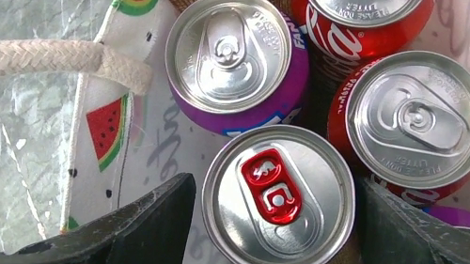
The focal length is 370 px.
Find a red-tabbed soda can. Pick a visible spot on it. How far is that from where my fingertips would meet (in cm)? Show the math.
Where the fingertips would meet: at (280, 186), depth ~ 14.9 cm
Red-tabbed soda can: at (278, 221), depth ~ 12.0 cm
Ahead = object depth - fingertip depth = 12.0 - 14.9 = -2.9 cm
Right of the fingertips ~ -0.1 cm
Down from the fingertips ~ 0.8 cm
Total distance = sqrt(ahead**2 + right**2 + down**2) = sqrt((-2.9)**2 + (-0.1)**2 + 0.8**2) = 3.0 cm
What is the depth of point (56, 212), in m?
0.274
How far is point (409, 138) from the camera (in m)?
0.142
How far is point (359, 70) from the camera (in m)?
0.151
